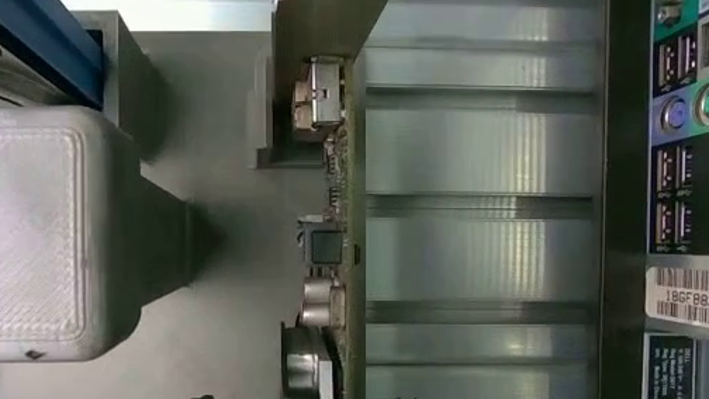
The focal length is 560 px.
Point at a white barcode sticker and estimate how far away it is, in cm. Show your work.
Position in the image: (684, 295)
Edge pixels: (684, 322), (687, 268)
Span in the image = sqrt((687 - 684)**2 + (322 - 268)**2) = 54 px
Real span ~ 1.7 cm
Distance = focal length * real span / span in the image = 560 * 1.7 / 54 = 17.6 cm
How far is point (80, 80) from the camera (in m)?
0.145
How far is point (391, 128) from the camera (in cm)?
20.4
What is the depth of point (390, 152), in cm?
20.5
